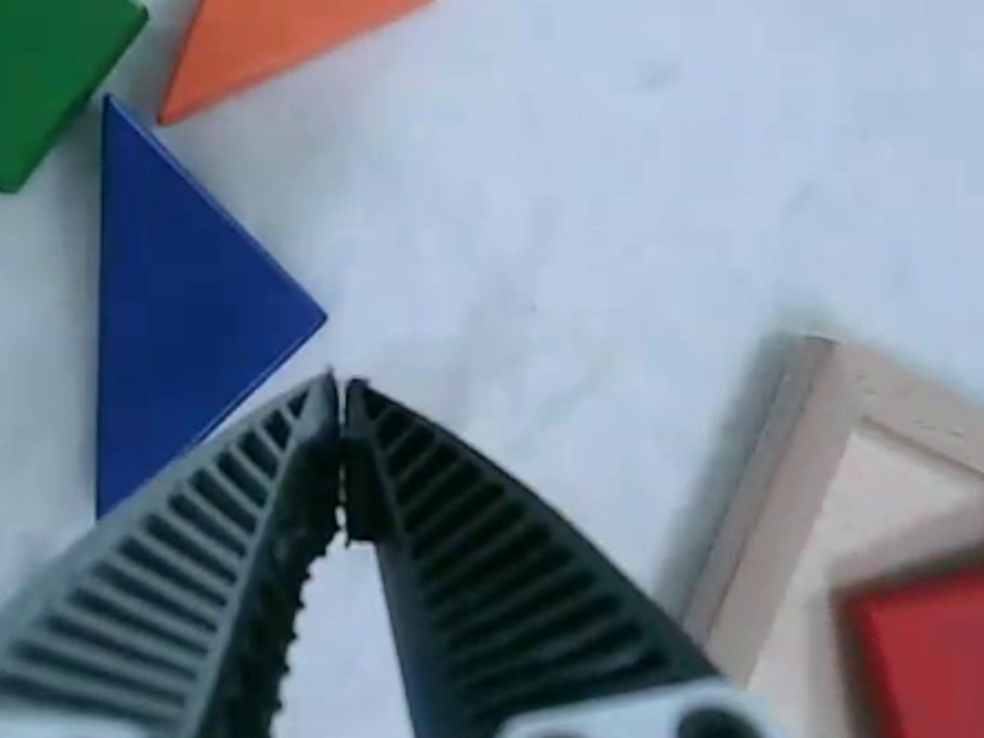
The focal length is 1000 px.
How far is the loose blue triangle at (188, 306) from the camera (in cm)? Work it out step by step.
Actual span: about 3.3 cm
Edge pixels: (97, 305), (321, 309)
Apparent span = sqrt((321 - 97)^2 + (309 - 305)^2) = 224 px
Distance from the camera = focal length * actual span / apparent span = 1000 * 3.3 / 224 = 14.7 cm
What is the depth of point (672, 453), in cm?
17.3
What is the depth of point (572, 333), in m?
0.170
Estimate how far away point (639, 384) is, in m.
0.172
